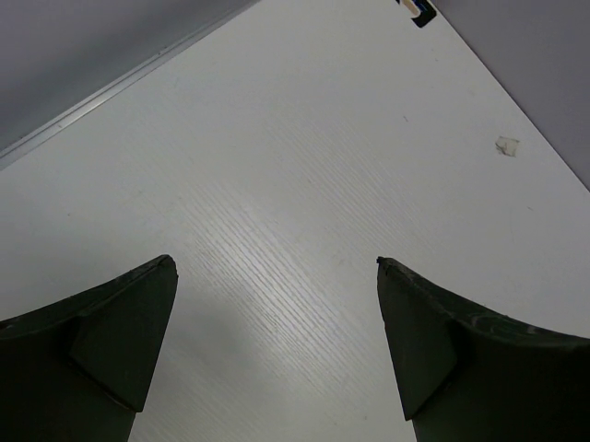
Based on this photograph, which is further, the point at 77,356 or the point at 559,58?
the point at 559,58

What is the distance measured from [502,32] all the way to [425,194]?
0.18 metres

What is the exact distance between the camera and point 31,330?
71 mm

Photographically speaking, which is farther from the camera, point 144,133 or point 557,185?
point 557,185

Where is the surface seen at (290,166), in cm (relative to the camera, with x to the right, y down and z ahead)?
(0.2, -5.0, 31.0)

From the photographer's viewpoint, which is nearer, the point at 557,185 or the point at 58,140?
the point at 58,140

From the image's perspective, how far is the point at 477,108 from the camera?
37.8 cm

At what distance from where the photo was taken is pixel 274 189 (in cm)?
30.2

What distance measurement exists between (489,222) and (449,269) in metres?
0.07

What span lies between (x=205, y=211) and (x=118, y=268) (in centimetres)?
7.5

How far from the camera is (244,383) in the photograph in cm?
26.9

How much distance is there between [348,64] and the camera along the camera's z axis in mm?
344

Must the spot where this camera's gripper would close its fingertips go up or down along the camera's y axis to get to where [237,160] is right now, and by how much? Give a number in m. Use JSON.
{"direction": "up", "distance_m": 0.069}

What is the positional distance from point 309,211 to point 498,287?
20.2 centimetres

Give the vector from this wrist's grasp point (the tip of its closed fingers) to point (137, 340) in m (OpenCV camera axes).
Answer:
(-0.041, 0.019, -0.038)

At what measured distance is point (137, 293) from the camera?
0.365 ft

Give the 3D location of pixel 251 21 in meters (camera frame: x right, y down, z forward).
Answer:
(-0.033, -0.183, 0.324)

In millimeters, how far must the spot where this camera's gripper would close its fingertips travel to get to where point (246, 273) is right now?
139

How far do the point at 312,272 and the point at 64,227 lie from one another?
18.8 centimetres

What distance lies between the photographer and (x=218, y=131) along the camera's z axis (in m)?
0.30

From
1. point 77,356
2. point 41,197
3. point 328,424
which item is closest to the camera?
point 77,356

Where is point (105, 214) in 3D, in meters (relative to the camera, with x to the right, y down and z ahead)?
(-0.134, -0.008, 0.263)

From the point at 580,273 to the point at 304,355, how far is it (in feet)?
1.03

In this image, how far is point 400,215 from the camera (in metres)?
0.33

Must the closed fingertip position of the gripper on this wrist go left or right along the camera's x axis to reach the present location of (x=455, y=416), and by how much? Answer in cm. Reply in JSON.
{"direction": "right", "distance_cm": 4.3}

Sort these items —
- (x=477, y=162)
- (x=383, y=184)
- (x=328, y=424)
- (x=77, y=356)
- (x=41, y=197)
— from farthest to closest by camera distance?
(x=477, y=162) > (x=383, y=184) > (x=328, y=424) > (x=41, y=197) > (x=77, y=356)

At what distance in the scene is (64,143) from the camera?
10.41 inches
